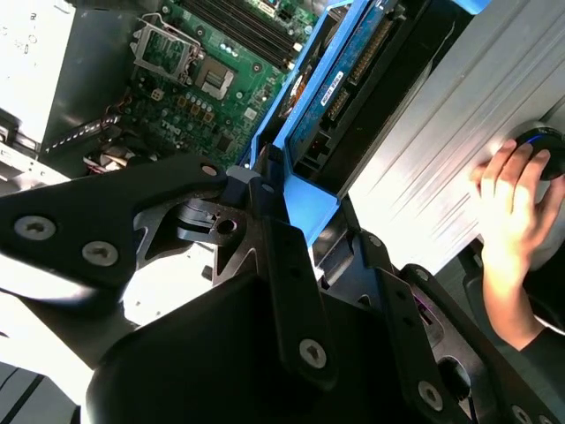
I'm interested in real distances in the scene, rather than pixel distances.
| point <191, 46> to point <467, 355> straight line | 411 millimetres. |
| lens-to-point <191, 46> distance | 400 millimetres. |
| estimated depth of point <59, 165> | 330 millimetres. |
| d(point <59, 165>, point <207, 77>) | 191 millimetres. |
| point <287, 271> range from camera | 83 millimetres. |
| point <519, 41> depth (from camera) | 393 millimetres. |
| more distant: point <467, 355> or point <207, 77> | Point <207, 77>. |
